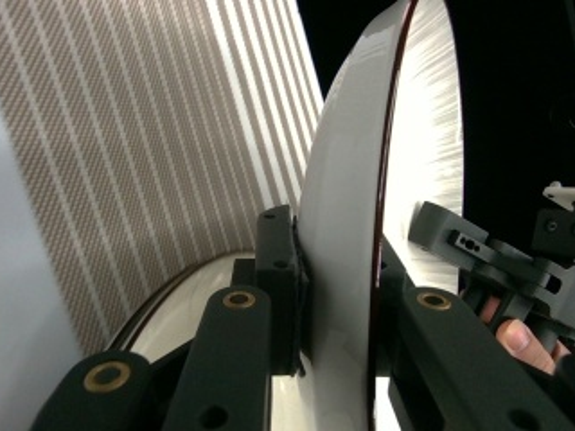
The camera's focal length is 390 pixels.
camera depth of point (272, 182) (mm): 290
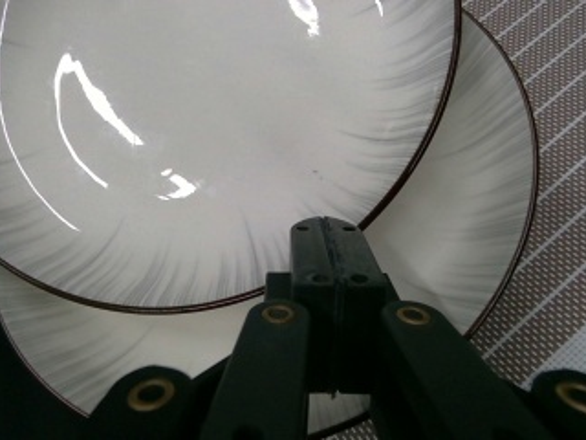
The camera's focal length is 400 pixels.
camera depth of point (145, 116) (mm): 167
